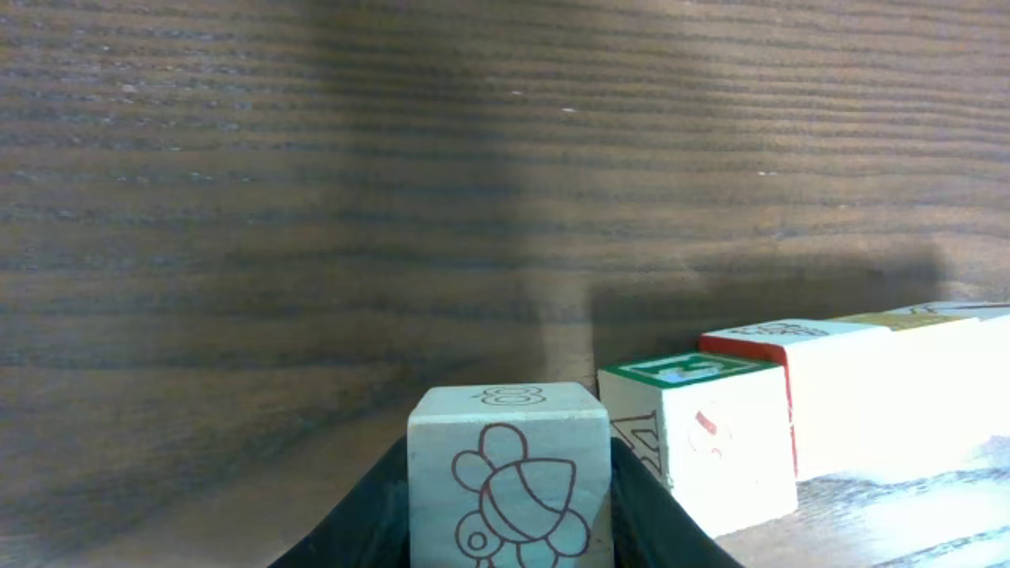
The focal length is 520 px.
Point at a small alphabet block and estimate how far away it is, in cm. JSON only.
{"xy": [507, 440], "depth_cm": 7.8}
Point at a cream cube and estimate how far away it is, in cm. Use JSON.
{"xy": [829, 352], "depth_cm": 11.0}
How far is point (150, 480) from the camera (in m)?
0.099
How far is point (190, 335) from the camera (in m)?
0.101
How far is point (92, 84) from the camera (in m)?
0.096
